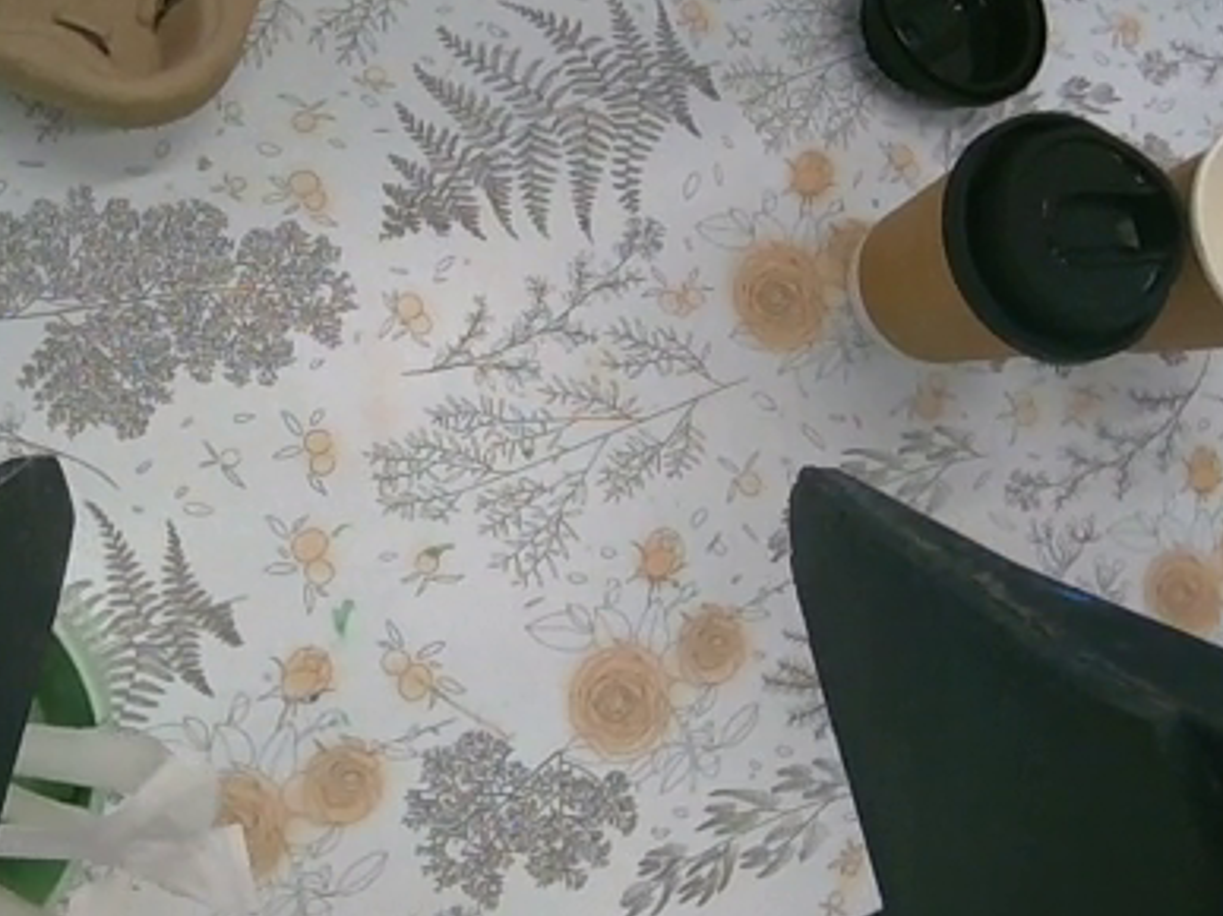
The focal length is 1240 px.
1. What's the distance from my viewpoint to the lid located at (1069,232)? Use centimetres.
41.4 centimetres
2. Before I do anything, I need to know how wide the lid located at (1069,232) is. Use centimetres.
8.4 centimetres
